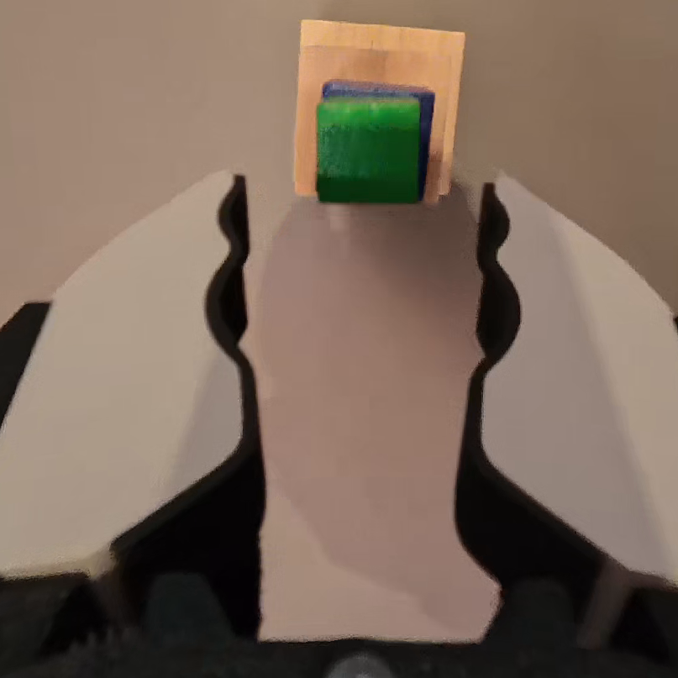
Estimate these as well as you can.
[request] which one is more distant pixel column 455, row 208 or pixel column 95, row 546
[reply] pixel column 455, row 208
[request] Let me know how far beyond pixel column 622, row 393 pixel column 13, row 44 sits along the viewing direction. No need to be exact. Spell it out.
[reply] seven inches
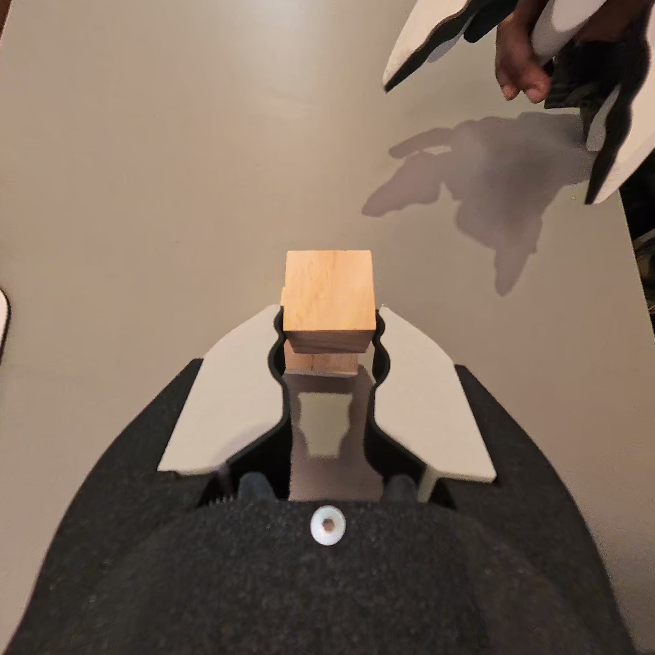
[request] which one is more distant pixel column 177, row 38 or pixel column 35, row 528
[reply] pixel column 177, row 38
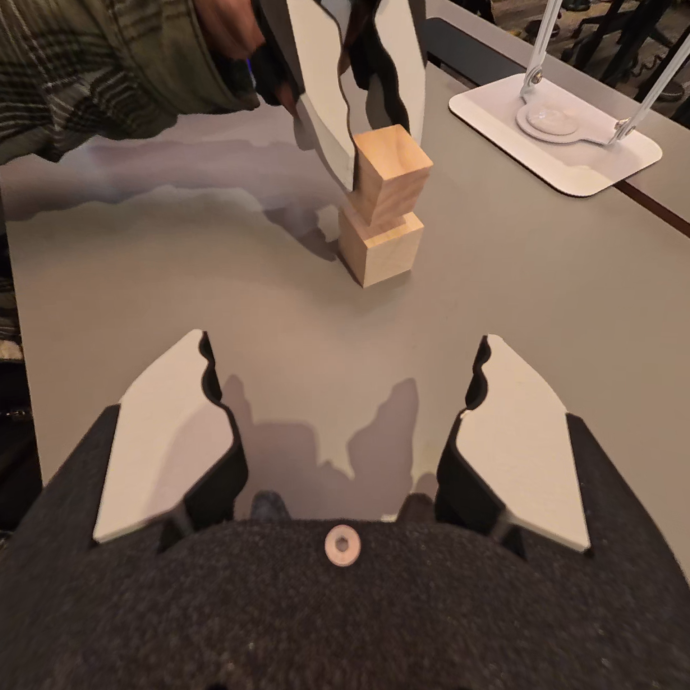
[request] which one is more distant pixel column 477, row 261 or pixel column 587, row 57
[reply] pixel column 587, row 57
